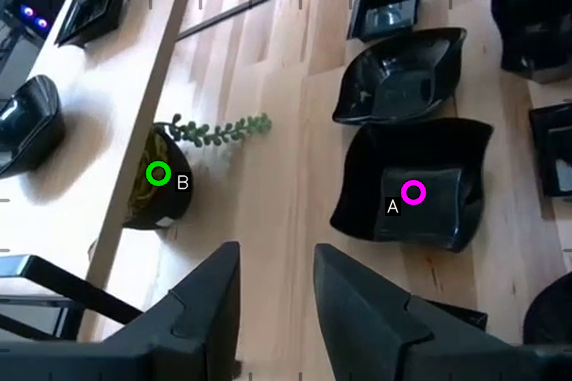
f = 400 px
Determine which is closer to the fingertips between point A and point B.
closer: point A

